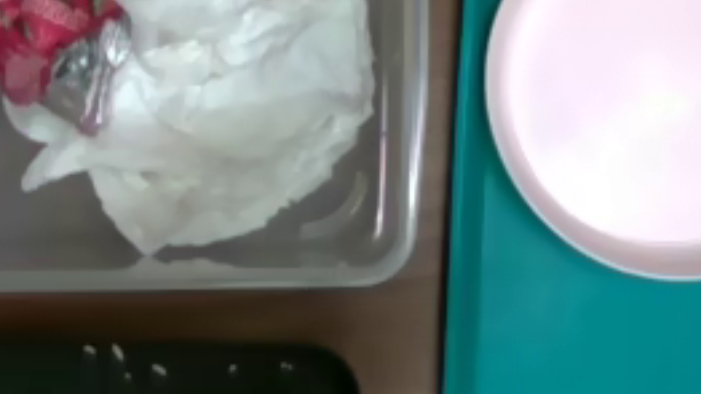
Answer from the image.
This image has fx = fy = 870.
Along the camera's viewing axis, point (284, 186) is 39.4 cm out.
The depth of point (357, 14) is 38.7 cm.
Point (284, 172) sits 39.2 cm from the camera.
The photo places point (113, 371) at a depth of 42.1 cm.
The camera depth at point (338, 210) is 41.5 cm.
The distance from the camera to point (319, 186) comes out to 40.3 cm.
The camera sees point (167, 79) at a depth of 38.8 cm.
